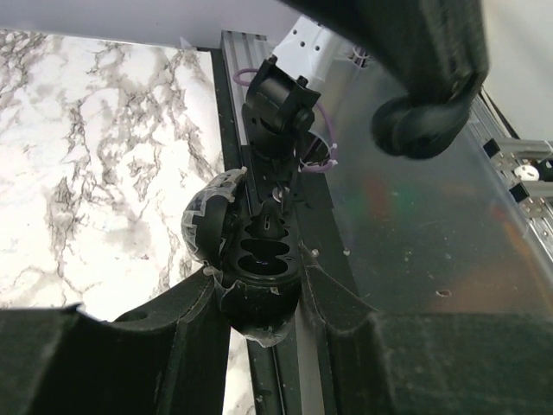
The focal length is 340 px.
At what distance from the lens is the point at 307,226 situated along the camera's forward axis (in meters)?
0.48

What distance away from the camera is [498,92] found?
7.592 feet

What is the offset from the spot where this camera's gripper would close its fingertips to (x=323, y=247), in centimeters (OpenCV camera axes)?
(6.8, 3.1, 32.1)

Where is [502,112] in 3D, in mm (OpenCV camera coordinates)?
(1535, -678, 2298)

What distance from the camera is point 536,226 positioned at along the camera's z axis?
0.61 metres

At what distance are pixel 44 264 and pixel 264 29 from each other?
57.9 centimetres

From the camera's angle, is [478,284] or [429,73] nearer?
[429,73]

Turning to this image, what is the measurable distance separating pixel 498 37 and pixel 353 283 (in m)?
2.62

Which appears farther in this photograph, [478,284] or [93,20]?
[93,20]

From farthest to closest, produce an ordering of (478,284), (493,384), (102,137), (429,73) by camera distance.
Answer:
(478,284)
(102,137)
(429,73)
(493,384)

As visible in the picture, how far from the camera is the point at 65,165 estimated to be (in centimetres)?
43.9

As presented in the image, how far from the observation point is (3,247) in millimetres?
368

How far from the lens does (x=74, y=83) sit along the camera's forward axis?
51.5 cm

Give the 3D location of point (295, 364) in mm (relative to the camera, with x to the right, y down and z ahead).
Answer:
(19, 173, 383)

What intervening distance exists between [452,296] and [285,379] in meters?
0.27

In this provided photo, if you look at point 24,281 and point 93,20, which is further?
point 93,20

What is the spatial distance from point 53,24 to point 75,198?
0.37m

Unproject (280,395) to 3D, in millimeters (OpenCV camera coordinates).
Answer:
(2, 198, 362)

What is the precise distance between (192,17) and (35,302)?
0.54 m

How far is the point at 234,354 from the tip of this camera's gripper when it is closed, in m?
0.27

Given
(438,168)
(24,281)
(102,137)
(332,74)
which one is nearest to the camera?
(24,281)

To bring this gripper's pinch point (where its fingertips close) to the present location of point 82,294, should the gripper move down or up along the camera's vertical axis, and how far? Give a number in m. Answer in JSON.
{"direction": "down", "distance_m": 0.071}

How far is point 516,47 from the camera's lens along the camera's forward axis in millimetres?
2164

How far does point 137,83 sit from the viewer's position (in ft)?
1.80

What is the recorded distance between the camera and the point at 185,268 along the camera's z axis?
40.8 cm

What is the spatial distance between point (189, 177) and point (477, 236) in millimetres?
472

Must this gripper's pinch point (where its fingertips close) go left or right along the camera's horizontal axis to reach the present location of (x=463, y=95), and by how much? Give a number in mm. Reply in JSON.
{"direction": "right", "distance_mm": 50}
